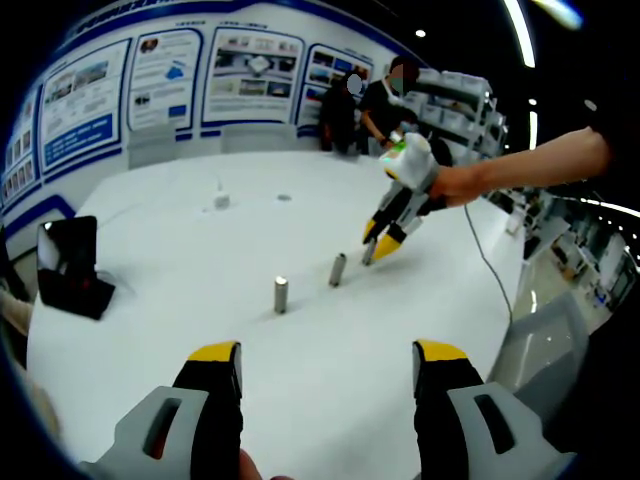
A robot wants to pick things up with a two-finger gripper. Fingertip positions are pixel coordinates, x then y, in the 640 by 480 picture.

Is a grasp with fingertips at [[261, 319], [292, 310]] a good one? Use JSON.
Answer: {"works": false, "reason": "misses"}

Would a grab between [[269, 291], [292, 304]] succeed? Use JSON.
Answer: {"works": true}

